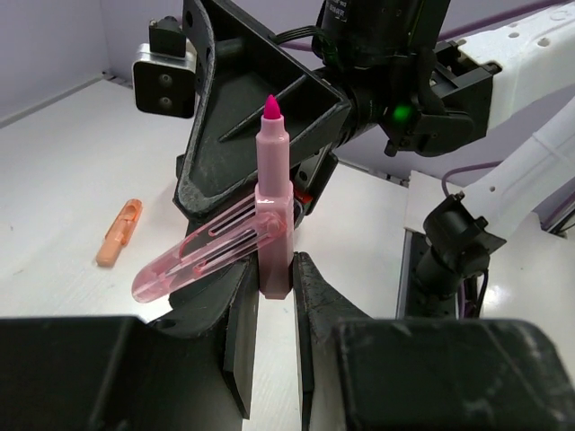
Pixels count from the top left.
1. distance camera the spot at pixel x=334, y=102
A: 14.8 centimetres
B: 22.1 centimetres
A: 14.8 centimetres
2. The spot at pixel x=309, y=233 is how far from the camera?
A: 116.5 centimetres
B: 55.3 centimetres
B: 55.3 centimetres
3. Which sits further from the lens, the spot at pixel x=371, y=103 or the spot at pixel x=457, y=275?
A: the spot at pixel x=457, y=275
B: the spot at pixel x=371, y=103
A: the spot at pixel x=457, y=275
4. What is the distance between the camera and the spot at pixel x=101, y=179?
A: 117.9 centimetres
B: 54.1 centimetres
B: 54.1 centimetres
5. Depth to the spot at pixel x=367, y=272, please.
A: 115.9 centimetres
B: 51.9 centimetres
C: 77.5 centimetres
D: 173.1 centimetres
B: 51.9 centimetres
